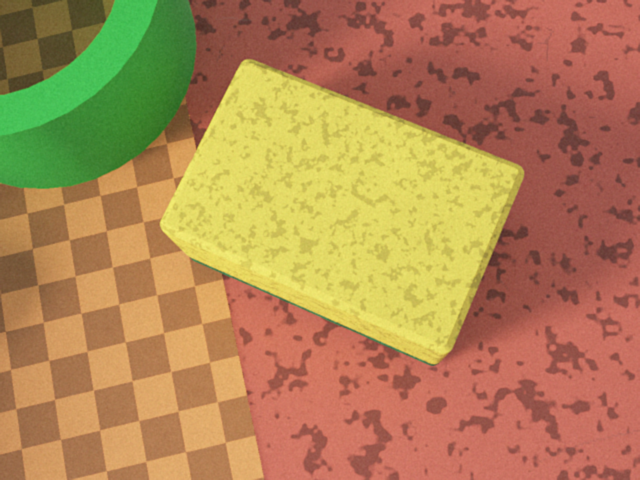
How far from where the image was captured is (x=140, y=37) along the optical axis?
0.756 ft

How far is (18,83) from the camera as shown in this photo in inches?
11.13

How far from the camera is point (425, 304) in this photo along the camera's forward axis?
215mm

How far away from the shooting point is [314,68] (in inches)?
10.93

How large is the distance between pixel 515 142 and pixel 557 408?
0.086 metres

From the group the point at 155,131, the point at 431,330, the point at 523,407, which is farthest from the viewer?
the point at 155,131

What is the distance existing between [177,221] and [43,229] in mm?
69

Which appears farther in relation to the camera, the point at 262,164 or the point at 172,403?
the point at 172,403

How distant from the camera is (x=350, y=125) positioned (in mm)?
228

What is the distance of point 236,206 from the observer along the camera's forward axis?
22.4 cm

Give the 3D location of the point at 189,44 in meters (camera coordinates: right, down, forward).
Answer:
(-0.044, -0.065, 0.272)

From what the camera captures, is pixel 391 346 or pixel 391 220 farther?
pixel 391 346

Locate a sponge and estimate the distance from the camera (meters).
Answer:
(343, 210), 0.222 meters

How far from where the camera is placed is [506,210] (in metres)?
0.221

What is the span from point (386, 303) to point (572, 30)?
4.97 inches

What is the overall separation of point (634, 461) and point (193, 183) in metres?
0.153

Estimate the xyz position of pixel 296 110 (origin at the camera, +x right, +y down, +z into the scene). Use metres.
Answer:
(-0.007, -0.037, 0.230)

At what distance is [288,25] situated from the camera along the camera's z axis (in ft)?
0.926
